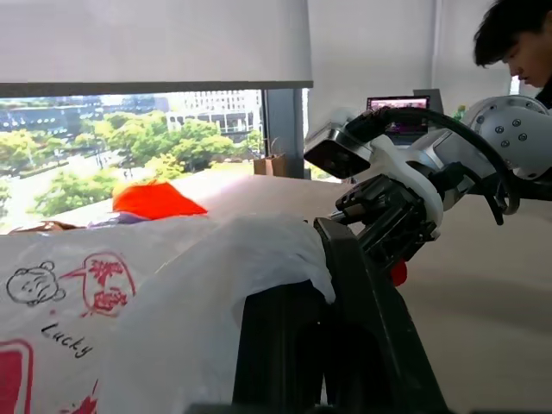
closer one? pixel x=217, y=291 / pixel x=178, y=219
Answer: Pixel x=217, y=291.
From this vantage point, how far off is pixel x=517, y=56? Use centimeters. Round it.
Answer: 94 centimeters.
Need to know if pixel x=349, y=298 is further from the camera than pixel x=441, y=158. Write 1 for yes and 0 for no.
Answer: 0
